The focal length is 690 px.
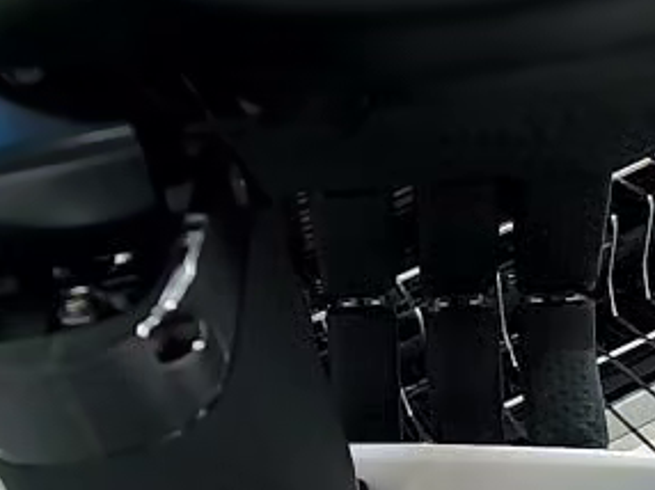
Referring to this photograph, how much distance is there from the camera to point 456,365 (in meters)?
0.13

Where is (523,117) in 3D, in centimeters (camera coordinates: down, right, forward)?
(-1.0, 1.6, 5.8)

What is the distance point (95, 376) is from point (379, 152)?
0.03 metres

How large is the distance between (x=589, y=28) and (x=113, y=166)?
0.122 ft

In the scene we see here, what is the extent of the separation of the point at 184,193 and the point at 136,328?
0.043 feet

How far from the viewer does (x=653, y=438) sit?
1.136 feet

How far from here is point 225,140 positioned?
0.209ft

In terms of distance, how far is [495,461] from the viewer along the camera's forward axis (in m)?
0.10

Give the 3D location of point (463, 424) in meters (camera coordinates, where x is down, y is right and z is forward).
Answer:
(0.036, 0.028, 0.135)

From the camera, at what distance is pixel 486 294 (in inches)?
5.33

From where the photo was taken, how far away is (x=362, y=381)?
0.13 meters

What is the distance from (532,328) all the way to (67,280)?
9.4 cm

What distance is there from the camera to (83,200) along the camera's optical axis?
0.194 feet

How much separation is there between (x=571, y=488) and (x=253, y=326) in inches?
2.79

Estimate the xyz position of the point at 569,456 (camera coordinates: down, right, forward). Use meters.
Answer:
(0.033, 0.038, 0.104)

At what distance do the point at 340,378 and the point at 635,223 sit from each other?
250 mm

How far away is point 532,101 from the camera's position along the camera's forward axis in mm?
56

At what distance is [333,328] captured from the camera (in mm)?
136
